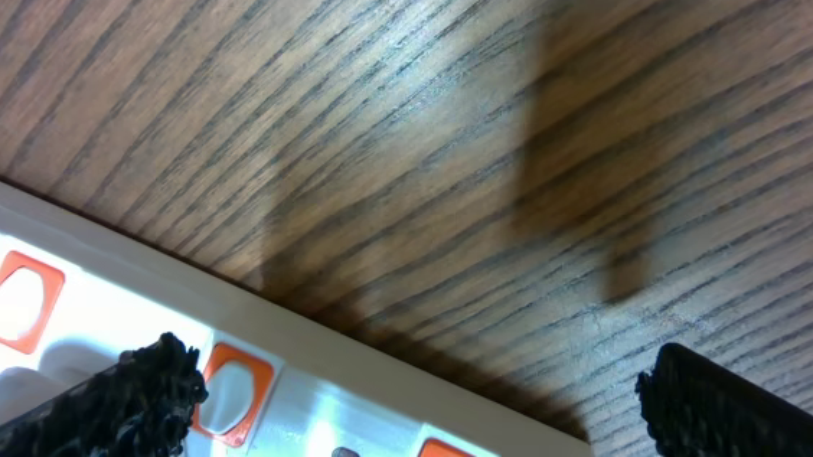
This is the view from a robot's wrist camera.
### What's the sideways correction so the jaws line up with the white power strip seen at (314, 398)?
Left by 1.0in

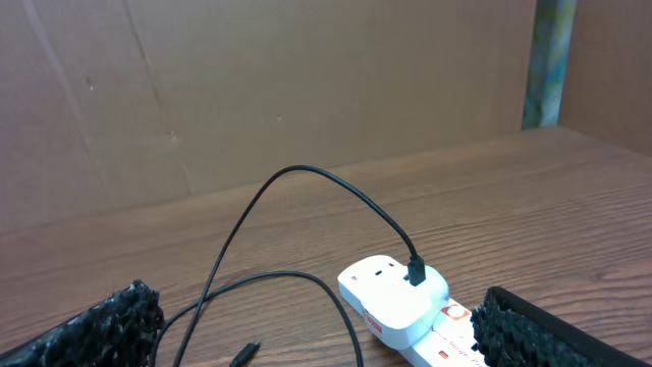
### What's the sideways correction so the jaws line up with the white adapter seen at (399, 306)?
Right by 2.3in

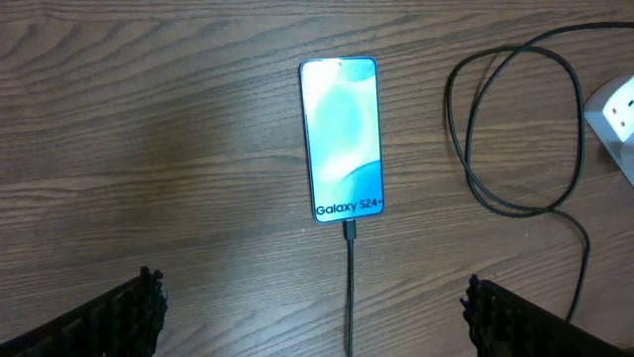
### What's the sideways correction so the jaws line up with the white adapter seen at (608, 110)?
Right by 13.2in

